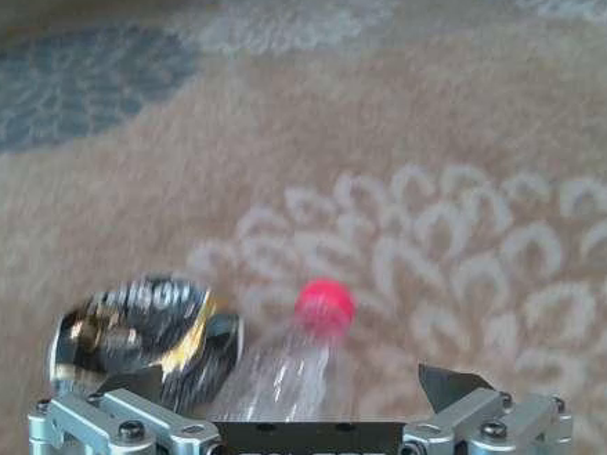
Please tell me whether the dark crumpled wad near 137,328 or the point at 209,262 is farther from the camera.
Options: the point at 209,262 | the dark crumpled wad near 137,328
the point at 209,262
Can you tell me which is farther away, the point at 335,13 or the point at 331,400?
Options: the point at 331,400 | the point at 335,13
the point at 335,13
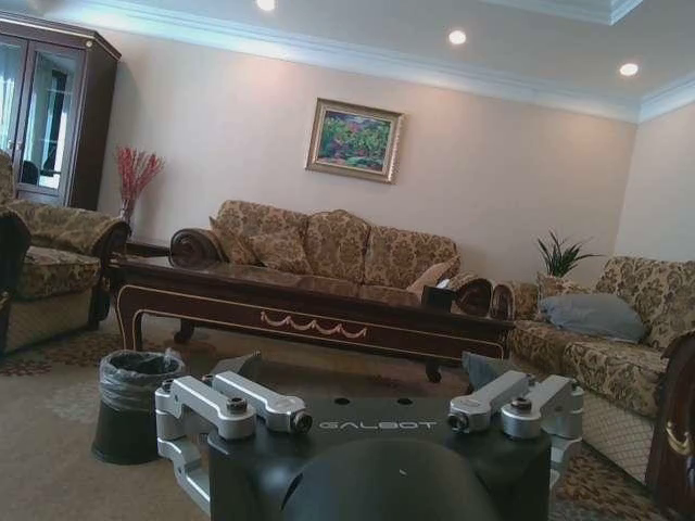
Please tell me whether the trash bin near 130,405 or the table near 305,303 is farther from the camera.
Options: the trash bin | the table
the table
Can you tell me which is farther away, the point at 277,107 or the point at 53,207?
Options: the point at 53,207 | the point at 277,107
the point at 277,107
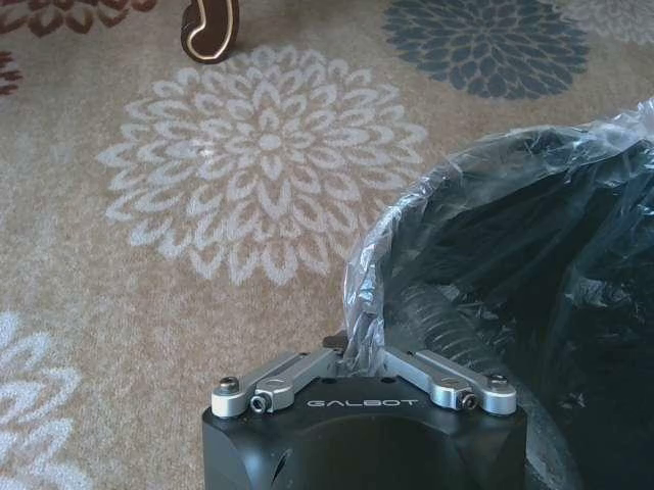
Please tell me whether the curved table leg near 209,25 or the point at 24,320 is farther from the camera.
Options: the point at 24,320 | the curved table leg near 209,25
the curved table leg near 209,25
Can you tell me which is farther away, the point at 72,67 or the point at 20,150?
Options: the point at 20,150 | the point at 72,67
the point at 72,67
